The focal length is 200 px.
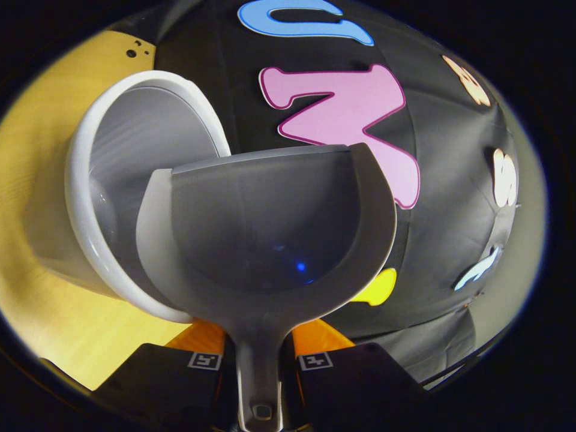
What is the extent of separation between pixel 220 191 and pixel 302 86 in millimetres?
306

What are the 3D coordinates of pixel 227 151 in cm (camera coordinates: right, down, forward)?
(-7.8, -10.0, 23.6)

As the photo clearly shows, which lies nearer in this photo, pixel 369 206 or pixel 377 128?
pixel 369 206

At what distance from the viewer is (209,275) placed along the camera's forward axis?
0.448 ft

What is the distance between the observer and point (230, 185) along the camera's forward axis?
16.2cm

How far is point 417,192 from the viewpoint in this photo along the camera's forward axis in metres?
0.362

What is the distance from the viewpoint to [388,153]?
0.334 meters

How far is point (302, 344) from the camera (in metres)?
0.078

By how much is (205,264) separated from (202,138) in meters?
0.168

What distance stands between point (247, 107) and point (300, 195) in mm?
300

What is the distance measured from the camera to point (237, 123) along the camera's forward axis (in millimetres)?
348

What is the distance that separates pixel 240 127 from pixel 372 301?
64.1 cm

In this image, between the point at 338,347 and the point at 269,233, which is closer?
the point at 338,347

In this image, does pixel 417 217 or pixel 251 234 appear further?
pixel 417 217

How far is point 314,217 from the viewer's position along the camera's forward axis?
15.3 cm

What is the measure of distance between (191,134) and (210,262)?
16.8cm

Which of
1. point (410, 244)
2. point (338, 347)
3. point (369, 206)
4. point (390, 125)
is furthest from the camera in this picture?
point (410, 244)

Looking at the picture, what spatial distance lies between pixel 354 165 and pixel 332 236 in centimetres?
7.4

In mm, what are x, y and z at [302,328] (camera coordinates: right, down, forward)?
(11, 73, 93)

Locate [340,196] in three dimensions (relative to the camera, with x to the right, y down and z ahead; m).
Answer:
(0.044, -0.018, 0.154)

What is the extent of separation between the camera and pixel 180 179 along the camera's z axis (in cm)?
16.6

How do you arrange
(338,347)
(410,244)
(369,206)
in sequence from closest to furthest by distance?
(338,347), (369,206), (410,244)

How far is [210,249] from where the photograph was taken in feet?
0.479
